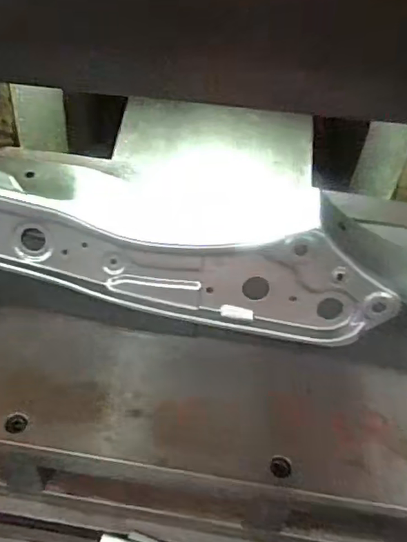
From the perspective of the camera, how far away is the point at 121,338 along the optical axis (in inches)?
23.72

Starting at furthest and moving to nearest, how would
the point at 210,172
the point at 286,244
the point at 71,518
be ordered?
1. the point at 210,172
2. the point at 71,518
3. the point at 286,244

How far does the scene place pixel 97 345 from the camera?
597 millimetres

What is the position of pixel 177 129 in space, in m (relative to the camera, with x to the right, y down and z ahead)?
(-0.068, -0.336, 1.276)

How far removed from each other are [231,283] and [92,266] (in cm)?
14.0

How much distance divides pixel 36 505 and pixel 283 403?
29.2 centimetres

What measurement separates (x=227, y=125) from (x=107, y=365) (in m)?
0.833

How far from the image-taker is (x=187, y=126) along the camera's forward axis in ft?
4.199

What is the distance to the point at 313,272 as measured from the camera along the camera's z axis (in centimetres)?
52.1

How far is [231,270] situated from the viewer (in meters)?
0.533

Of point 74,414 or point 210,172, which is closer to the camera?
point 74,414

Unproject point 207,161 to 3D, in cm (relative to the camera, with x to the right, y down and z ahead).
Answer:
(0.4, -25.2, 124.3)

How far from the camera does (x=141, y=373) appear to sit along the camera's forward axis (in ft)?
1.971

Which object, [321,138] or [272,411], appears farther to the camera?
[321,138]

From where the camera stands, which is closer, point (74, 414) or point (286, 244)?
point (286, 244)

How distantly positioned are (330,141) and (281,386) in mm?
795

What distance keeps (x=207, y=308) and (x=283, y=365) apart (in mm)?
125

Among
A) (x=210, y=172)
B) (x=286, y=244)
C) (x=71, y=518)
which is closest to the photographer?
(x=286, y=244)

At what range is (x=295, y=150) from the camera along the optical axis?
1244 mm

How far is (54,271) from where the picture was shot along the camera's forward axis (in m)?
0.535

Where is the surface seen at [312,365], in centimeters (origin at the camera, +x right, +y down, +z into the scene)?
(11.7, 10.5, 60.8)

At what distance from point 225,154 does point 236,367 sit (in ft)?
2.437

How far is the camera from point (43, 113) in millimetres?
1048
